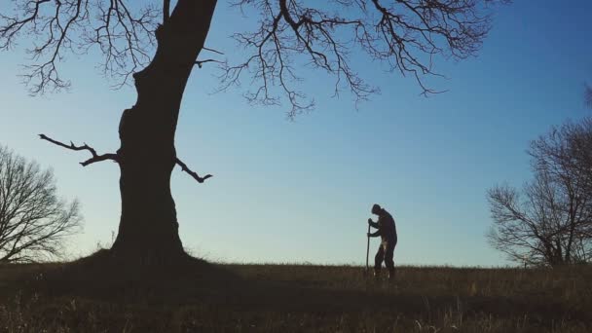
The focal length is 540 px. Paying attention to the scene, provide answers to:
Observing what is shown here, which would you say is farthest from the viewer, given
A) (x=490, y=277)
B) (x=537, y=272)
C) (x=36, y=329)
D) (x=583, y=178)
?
(x=583, y=178)

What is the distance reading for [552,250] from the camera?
30.7 m

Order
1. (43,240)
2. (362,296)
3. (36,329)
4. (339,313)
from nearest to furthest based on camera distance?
1. (36,329)
2. (339,313)
3. (362,296)
4. (43,240)

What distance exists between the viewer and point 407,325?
628 cm

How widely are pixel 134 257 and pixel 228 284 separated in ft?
6.79

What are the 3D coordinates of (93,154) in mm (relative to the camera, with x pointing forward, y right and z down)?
(11500, -4307, -259)

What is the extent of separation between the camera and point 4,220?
96.4 ft

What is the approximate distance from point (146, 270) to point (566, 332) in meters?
7.19

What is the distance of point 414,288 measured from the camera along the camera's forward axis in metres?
10.4

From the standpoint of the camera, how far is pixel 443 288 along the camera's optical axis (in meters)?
10.3

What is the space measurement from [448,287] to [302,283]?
2.95 meters

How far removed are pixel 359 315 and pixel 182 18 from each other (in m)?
7.88

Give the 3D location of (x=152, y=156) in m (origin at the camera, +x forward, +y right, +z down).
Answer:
(11.16, -2.97, -0.21)

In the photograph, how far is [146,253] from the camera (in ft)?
34.6

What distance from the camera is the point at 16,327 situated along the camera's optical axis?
508cm

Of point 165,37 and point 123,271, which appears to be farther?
point 165,37

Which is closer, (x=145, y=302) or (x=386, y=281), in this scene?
(x=145, y=302)

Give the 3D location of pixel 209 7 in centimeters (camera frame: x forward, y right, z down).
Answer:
(1203, -192, -355)

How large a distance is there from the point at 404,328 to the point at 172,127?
7.17 meters

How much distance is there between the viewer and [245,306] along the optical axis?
7.66m

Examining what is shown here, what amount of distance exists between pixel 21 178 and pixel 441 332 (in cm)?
3062

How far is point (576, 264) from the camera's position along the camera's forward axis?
1812 cm

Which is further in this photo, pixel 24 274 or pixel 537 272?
pixel 537 272
